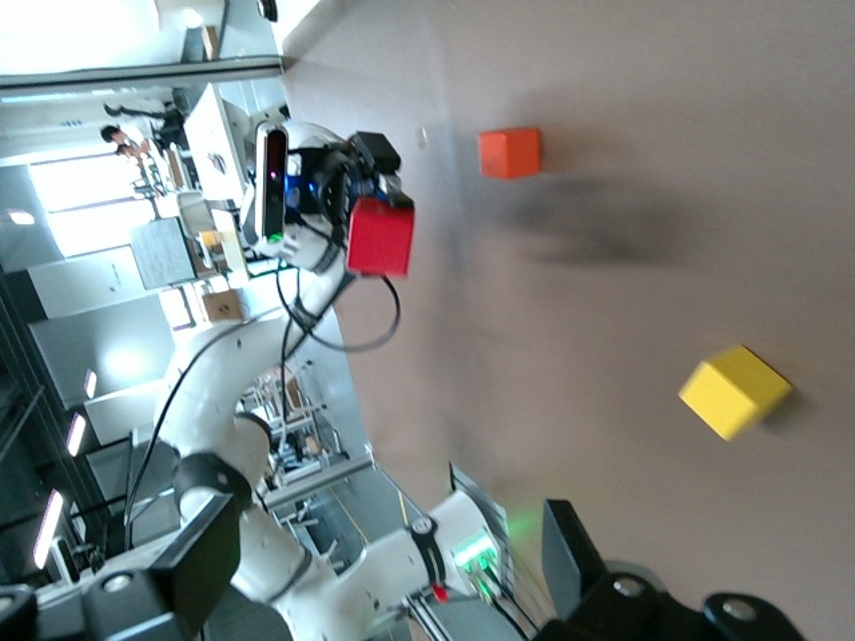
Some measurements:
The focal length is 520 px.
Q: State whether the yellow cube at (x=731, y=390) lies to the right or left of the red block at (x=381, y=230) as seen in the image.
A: Right
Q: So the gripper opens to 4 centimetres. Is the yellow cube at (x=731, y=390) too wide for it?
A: Yes
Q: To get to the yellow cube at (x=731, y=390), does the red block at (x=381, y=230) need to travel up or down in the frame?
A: Down
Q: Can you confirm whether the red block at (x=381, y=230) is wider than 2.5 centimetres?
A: Yes
